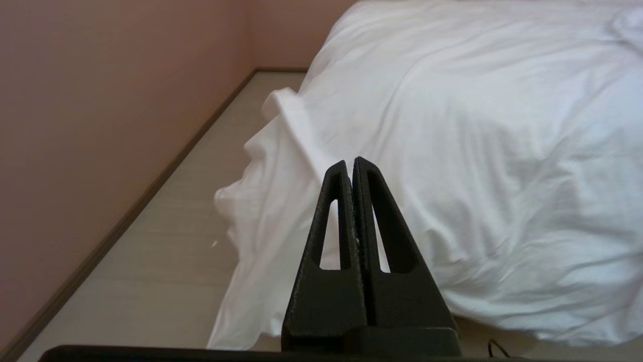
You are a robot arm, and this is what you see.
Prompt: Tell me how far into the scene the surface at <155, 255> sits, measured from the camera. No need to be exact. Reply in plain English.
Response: Estimated at 1023 millimeters.

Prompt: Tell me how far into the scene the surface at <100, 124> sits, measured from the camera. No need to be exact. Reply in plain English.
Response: Estimated at 1008 millimeters.

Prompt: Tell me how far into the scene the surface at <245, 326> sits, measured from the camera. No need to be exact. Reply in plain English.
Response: Estimated at 563 millimeters.

